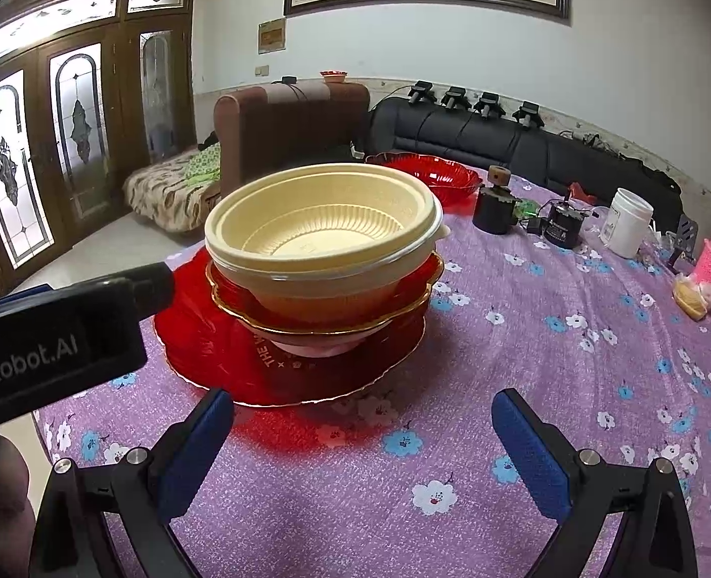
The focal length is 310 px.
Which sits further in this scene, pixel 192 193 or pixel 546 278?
pixel 192 193

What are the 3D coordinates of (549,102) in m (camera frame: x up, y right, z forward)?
(0.976, 0.991, 1.156)

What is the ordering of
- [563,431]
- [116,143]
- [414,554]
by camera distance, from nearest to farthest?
[414,554]
[563,431]
[116,143]

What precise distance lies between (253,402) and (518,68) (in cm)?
180.6

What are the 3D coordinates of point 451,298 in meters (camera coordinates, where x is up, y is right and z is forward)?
(-0.008, 0.091, 0.286)

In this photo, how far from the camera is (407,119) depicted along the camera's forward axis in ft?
4.688

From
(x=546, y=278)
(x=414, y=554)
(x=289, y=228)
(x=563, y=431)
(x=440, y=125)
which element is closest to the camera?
(x=414, y=554)

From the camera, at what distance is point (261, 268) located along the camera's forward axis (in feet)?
0.444

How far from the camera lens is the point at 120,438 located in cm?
14.2

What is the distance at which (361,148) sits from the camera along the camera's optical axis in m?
1.602

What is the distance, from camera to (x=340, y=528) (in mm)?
125

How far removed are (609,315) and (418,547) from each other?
12.63 inches

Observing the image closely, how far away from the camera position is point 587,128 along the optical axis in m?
1.102

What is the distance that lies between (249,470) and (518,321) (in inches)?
10.00

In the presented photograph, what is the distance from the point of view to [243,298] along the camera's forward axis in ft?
0.580

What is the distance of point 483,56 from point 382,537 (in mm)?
1872

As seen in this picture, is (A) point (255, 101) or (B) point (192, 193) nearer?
(A) point (255, 101)

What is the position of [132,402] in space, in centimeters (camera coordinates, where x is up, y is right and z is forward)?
(-7.8, -15.8, 16.7)

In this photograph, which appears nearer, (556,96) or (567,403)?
(567,403)

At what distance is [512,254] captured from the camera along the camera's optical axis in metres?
0.359

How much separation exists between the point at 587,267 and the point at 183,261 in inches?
20.29

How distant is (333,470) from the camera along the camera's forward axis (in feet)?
0.506

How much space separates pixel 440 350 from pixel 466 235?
19.8 cm
